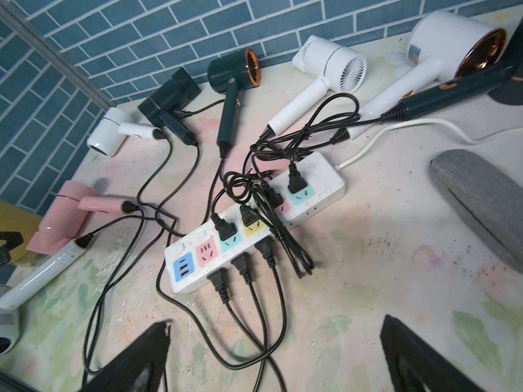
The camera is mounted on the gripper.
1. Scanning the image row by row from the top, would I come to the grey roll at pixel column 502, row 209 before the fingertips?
yes
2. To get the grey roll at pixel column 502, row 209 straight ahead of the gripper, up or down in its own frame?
down
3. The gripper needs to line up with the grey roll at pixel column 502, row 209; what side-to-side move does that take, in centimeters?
right by 24
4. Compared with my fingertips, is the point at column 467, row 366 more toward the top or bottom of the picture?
bottom
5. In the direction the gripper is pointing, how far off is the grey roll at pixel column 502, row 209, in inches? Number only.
6
